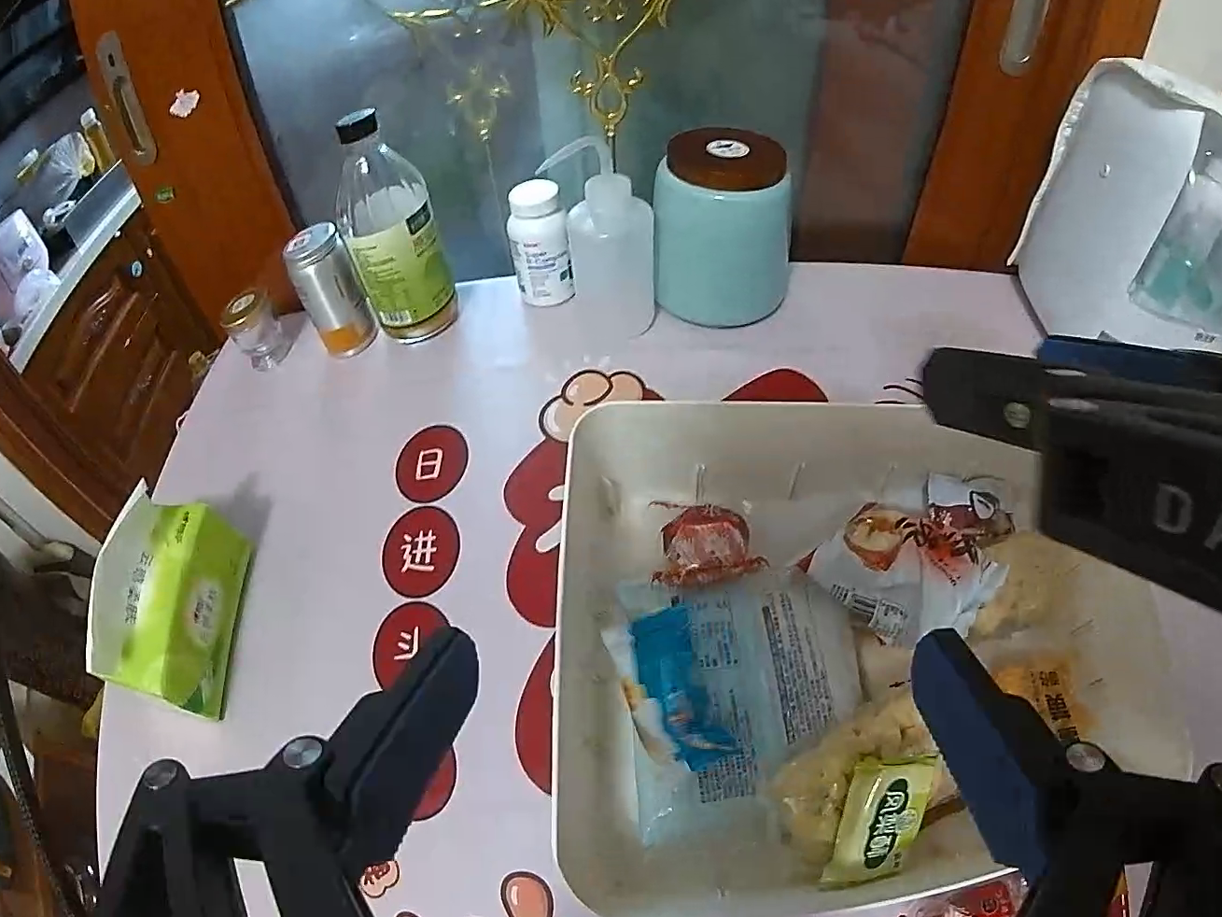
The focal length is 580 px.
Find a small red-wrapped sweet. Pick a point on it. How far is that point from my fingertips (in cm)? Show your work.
Where the fingertips would meet: pixel (686, 627), depth: about 13.1 cm
Small red-wrapped sweet: pixel (707, 542), depth: about 29.1 cm
Forward = object depth - fingertip depth = 29.1 - 13.1 = 16.0 cm
Right of the fingertips: about 1.0 cm
Down from the fingertips: about -0.2 cm
Straight-line distance = sqrt(forward^2 + right^2 + down^2) = sqrt(16.0^2 + 1.0^2 + (-0.2)^2) = 16.0 cm
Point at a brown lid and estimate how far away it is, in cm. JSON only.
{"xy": [726, 162], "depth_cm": 35.0}
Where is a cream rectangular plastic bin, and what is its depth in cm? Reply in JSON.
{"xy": [567, 593], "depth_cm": 23.8}
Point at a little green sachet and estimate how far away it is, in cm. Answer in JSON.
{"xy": [879, 817], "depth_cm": 20.2}
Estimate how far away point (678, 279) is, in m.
0.411
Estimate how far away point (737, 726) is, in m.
0.256
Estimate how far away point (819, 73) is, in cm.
38.5
